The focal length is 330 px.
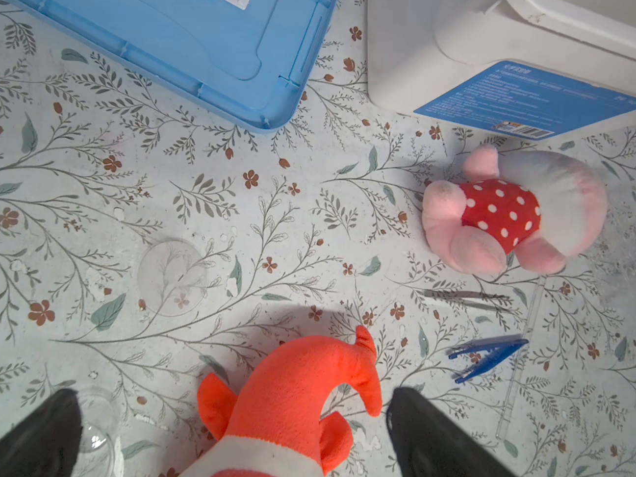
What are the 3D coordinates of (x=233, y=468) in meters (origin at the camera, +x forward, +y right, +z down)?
(0.217, -0.056, 0.141)

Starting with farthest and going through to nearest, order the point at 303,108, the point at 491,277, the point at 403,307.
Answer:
the point at 491,277 > the point at 403,307 > the point at 303,108

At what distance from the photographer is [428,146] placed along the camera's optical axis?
0.42 meters

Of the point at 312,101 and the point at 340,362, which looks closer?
the point at 340,362

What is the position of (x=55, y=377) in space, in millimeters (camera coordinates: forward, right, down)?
(222, -201, 102)

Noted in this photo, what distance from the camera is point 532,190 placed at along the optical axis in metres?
0.39

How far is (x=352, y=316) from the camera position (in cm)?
35.0

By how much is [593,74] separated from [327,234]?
24.6 centimetres

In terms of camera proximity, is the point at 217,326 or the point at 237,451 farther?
the point at 217,326

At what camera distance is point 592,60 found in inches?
12.01

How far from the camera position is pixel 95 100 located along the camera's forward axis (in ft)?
0.83

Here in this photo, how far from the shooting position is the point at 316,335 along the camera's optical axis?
299 mm

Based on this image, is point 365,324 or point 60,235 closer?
point 60,235

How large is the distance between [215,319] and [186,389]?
2.27 inches

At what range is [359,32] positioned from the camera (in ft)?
1.29

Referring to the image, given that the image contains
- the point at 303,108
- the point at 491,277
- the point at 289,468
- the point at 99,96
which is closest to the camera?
the point at 289,468

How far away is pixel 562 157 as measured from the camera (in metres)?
0.40

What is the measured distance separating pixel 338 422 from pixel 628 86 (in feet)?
1.19

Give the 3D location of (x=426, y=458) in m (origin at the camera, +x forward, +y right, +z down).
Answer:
(0.093, 0.025, 0.051)

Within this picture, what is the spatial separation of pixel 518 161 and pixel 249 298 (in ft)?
1.03

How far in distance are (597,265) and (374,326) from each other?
336 mm

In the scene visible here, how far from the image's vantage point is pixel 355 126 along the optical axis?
0.38m

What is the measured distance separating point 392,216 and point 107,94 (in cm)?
30.8
